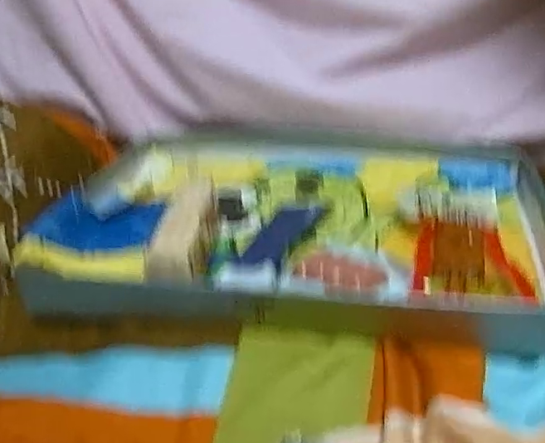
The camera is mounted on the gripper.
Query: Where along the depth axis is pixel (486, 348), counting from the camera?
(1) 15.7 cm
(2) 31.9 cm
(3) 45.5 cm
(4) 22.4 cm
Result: 2
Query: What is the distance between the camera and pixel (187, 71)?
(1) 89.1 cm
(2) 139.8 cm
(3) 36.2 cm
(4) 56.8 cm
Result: 4
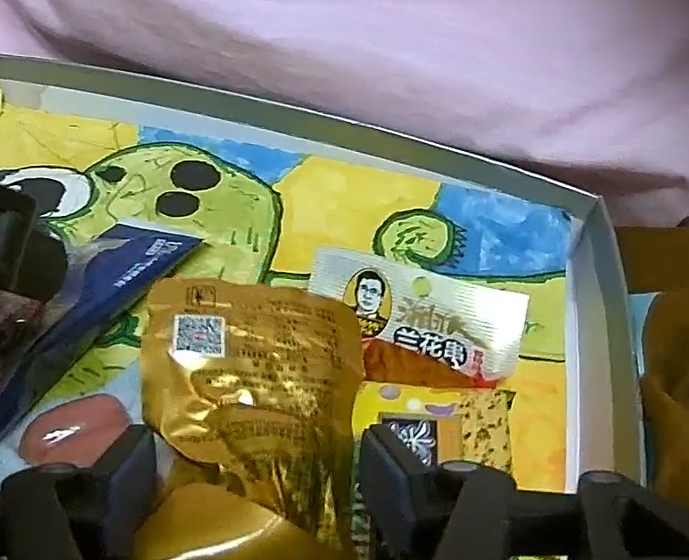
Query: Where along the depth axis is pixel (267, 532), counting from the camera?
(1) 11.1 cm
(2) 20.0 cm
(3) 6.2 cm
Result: 1
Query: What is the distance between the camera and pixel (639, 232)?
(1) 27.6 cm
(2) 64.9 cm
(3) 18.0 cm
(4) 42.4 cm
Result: 1
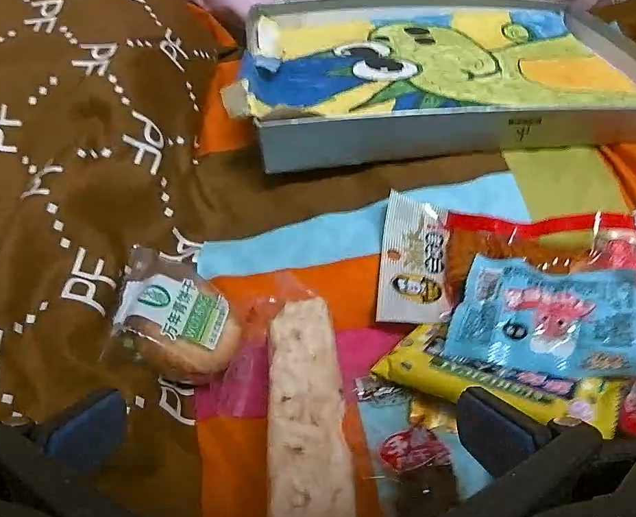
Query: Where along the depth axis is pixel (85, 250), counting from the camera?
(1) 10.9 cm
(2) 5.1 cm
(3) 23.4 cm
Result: 3
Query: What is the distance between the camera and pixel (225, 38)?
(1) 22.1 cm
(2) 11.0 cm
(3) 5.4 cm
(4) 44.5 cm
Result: 4
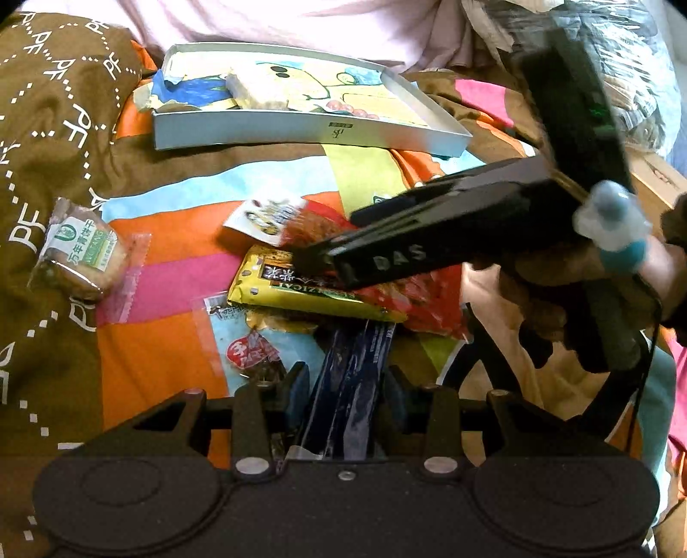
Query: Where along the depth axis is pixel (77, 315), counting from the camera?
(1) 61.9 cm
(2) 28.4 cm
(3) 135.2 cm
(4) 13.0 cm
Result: 4
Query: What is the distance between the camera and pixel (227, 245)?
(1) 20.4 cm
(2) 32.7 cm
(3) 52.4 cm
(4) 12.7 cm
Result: 1
